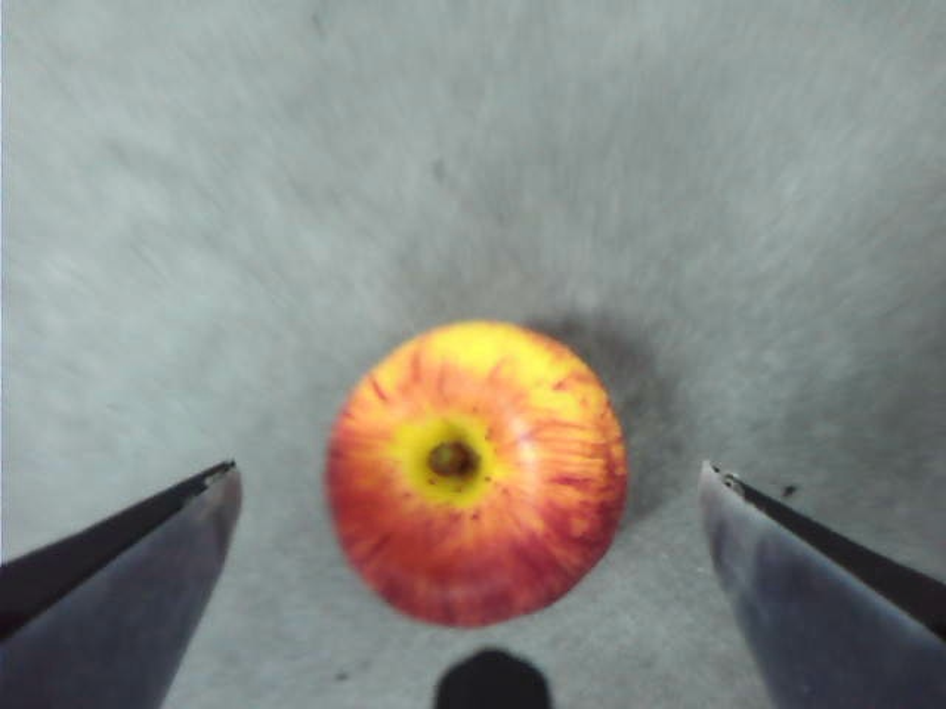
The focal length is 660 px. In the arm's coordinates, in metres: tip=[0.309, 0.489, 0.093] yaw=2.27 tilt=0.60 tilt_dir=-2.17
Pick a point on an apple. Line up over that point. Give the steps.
Apple: pixel (476, 470)
Spot straight below the gripper: (486, 481)
Error right in the picture ≈ -0.002 m
Error up in the picture ≈ 0.002 m
Picture right, in the arm's axes = (cos(yaw), sin(yaw)) = (cos(2.27), sin(2.27)) = (-0.644, 0.765)
Picture up, in the arm's axes = (-sin(yaw), cos(yaw)) = (-0.765, -0.644)
Move = error right × picture right + error up × picture up = -0.002 × (-0.644, 0.765) + 0.002 × (-0.765, -0.644) = (0.000, -0.003) m
Goal = tip + move = (0.309, 0.489) + (0.000, -0.003) = (0.309, 0.486) m
Distance to move = √(0.000² + (-0.003)²) = 0.003 m
Lined up before moving (within 0.02 m)? 0.003 < 0.02, so yes
